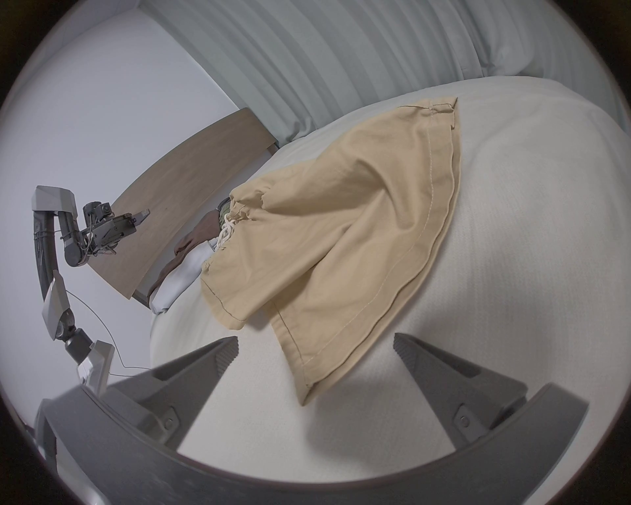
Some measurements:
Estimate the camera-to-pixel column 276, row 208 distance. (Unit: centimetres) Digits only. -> 24.3
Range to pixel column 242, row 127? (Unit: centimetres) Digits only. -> 104.8
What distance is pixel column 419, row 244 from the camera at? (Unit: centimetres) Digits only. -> 10.5
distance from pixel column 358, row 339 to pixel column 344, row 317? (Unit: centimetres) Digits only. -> 1.8
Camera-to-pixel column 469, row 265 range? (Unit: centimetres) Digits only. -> 8.0
